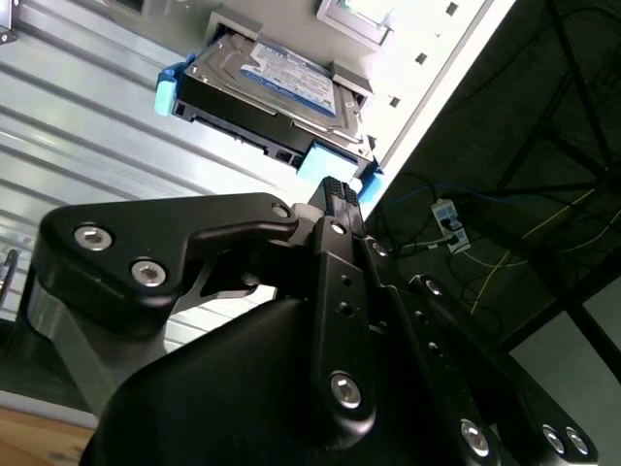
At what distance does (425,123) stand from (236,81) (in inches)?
8.26

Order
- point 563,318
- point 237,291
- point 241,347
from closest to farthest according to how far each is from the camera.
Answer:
point 241,347 → point 237,291 → point 563,318

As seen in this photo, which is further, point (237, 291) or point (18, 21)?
point (18, 21)

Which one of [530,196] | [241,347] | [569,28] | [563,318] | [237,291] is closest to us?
[241,347]

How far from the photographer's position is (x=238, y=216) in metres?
0.102

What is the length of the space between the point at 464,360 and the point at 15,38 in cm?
38.8

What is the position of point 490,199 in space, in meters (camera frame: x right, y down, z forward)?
(0.593, -0.103, 1.250)

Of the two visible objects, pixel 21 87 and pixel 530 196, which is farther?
pixel 530 196

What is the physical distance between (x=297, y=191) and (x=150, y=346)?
1.050 feet

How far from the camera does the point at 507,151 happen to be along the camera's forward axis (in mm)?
1228

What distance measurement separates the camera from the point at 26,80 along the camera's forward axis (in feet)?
1.066

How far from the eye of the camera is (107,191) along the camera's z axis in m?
0.386

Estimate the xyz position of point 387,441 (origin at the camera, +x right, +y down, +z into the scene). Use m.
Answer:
(0.014, 0.037, 0.068)

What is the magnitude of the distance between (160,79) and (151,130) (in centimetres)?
19.8

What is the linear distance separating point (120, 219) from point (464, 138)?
4.203ft

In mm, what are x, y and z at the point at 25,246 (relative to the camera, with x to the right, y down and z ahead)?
(-319, 17, 427)

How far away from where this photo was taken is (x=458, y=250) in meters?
1.435

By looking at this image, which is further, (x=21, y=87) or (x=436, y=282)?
(x=21, y=87)

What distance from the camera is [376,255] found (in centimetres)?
12.4

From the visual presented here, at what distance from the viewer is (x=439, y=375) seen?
77 millimetres

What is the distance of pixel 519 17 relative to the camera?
101.9cm

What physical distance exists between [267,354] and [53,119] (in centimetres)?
37.2

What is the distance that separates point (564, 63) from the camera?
107.6cm
